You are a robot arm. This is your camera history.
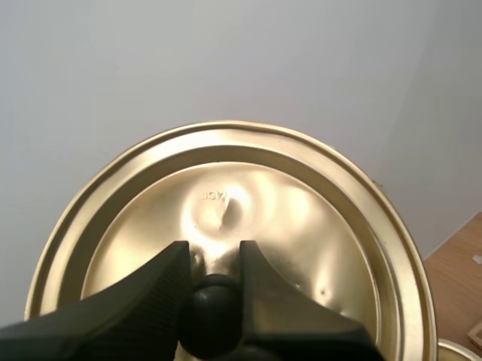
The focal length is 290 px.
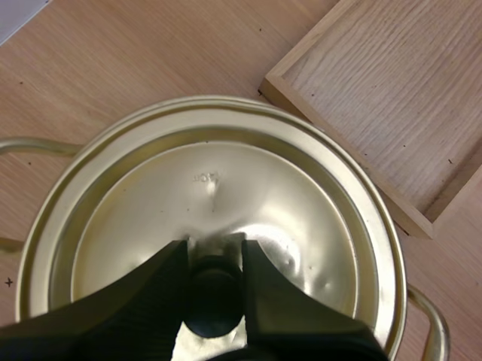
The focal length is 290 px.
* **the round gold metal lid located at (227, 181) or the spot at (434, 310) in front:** the round gold metal lid located at (227, 181)
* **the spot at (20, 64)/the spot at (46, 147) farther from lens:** the spot at (20, 64)
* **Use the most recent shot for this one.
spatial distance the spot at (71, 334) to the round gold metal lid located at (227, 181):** 4 in
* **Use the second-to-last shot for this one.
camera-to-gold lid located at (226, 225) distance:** 5 in
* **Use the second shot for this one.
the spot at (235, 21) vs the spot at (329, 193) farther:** the spot at (235, 21)
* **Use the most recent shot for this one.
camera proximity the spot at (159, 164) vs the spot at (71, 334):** the spot at (71, 334)
